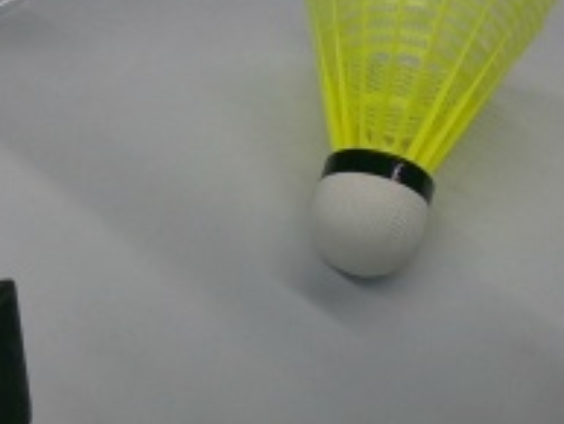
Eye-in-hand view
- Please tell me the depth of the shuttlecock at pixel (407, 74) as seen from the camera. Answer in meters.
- 0.145 meters
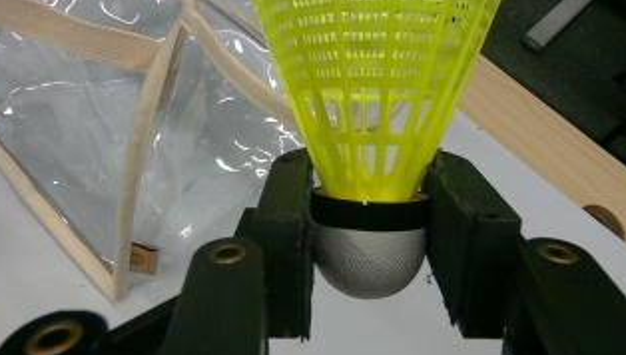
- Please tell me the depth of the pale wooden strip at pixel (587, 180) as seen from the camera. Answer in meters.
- 0.412 meters
